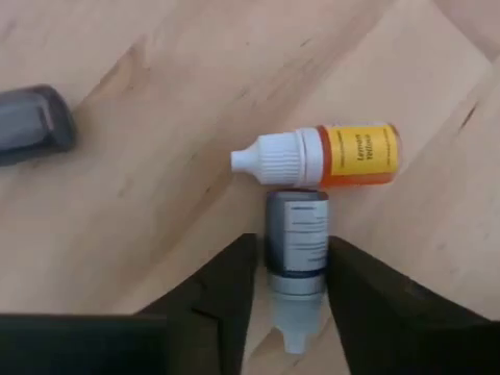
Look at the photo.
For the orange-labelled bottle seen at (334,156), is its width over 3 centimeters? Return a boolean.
False
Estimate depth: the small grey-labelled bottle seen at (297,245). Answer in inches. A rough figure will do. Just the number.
4
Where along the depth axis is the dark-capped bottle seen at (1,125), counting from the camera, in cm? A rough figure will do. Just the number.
8
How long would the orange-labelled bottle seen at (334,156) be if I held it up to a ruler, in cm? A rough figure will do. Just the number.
5
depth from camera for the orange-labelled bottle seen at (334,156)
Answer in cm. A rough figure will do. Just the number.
9
